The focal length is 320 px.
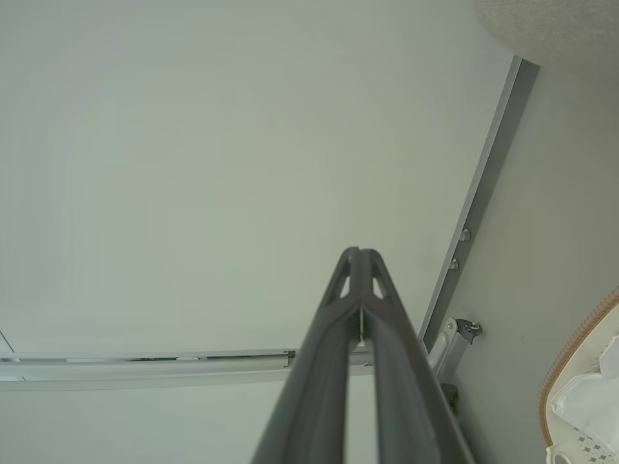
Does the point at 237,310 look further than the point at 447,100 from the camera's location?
Yes

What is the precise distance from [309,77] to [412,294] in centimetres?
60.6

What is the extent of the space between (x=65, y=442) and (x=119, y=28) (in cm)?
80.3

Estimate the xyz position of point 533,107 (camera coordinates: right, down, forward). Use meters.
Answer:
(0.447, -0.251, 0.570)

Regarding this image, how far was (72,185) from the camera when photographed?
60.6 centimetres

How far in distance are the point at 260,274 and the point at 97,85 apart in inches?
18.02

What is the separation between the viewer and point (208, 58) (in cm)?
51.9

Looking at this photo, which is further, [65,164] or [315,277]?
[315,277]

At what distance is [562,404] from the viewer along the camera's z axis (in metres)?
0.348

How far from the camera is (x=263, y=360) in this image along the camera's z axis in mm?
882

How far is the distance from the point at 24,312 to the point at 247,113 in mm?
657

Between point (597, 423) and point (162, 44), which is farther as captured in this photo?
point (162, 44)

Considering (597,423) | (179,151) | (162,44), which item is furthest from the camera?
(179,151)

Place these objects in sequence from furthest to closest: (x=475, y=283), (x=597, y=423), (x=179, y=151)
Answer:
(x=475, y=283), (x=179, y=151), (x=597, y=423)

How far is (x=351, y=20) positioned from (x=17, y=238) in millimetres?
735

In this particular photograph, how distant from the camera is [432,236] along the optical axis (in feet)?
2.450

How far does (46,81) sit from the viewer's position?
0.514m

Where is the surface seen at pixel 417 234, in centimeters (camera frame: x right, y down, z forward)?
(26.4, 0.8, 74.4)

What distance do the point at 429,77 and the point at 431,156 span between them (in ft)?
0.515

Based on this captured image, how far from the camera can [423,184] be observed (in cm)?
67.7

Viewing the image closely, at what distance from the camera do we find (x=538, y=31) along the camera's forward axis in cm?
23.0

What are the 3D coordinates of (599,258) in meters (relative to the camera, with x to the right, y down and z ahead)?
(0.440, 0.040, 0.418)

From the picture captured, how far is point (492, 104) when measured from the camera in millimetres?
582
